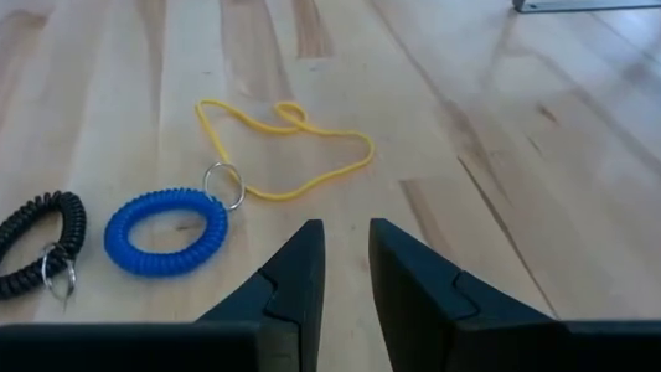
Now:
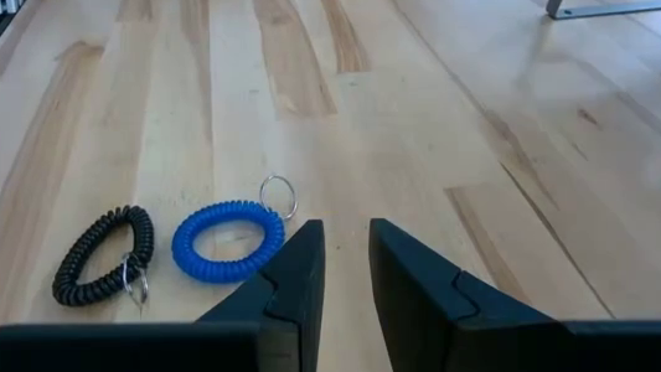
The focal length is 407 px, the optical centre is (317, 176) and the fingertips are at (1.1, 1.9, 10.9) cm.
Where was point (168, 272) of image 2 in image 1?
[98, 264]
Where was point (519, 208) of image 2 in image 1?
[472, 203]
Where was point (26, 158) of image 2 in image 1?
out of view
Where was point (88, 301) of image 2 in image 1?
[3, 296]
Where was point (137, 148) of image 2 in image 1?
[76, 128]
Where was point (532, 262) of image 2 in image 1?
[482, 258]
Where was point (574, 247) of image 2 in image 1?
[524, 243]
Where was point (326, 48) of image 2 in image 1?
[288, 31]
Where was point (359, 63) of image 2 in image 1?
[321, 48]
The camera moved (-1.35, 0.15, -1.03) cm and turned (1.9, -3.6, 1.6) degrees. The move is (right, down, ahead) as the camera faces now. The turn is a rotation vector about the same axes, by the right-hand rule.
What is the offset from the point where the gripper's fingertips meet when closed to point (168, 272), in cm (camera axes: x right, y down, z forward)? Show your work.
Match in image 1: (98, 264)
Lens distortion: small
Without the rotation = (98, 264) rotated by (-1.9, 3.6, -1.6) degrees = (131, 281)
Parallax in x = 131 − 168 = -37 px
Pixels from centre = 131 − 317 = -186 px
Depth = (focal length × move right − pixels from centre × move ahead) / parallax = (407 × (-1.35) − (-186) × (-1.03)) / (-37) = (-549.45 − 191.58) / (-37) = -741.03 / (-37) = 20.0 cm
Right of the camera = (x − centre x) × depth / focal length = (168 − 317) × 20.0 / 407 = -7.3 cm
Down from the camera = (y − centre y) × depth / focal length = (272 − 176) × 20.0 / 407 = 4.7 cm
Offset = (right, down, depth) − fingertips = (-7.3, 4.7, 20.0) − (1.1, 1.9, 10.9) = (-8.4, 2.8, 9.1) cm
Would the fingertips close on that exact spot? no
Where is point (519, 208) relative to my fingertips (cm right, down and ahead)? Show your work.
Match in image 1: (472, 203)
Lens distortion: small
Without the rotation = (472, 203) rotated by (-1.9, 3.6, -1.6) degrees = (503, 213)
Parallax in x = 503 − 519 = -16 px
Pixels from centre = 503 − 317 = 186 px
Depth = (focal length × move right − pixels from centre × move ahead) / parallax = (407 × (-1.35) − 186 × (-1.03)) / (-16) = (-549.45 − (-191.58)) / (-16) = -357.87 / (-16) = 22.4 cm
Right of the camera = (x − centre x) × depth / focal length = (519 − 317) × 22.4 / 407 = 11.1 cm
Down from the camera = (y − centre y) × depth / focal length = (208 − 176) × 22.4 / 407 = 1.8 cm
Offset = (right, down, depth) − fingertips = (11.1, 1.8, 22.4) − (1.1, 1.9, 10.9) = (10.0, -0.1, 11.5) cm
Would the fingertips close on that exact spot? no
